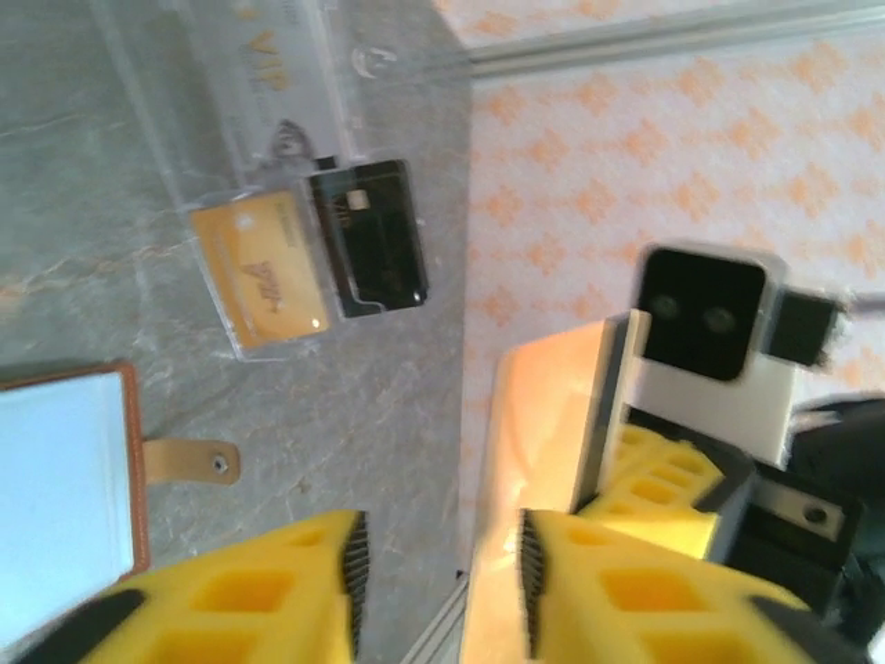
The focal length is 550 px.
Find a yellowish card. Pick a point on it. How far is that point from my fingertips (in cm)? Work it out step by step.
Where the fingertips would meet: at (442, 534), depth ≈ 9.4 cm
Yellowish card: at (253, 242), depth ≈ 29.6 cm
Ahead = object depth − fingertip depth = 29.6 − 9.4 = 20.2 cm
Right of the fingertips ≈ -10.1 cm
Down from the fingertips ≈ -8.4 cm
Straight-line distance = √(ahead² + right² + down²) = √(20.2² + (-10.1)² + (-8.4)²) = 24.1 cm
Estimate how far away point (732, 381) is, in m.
0.176
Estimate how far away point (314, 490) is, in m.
0.412
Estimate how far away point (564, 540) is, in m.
0.077
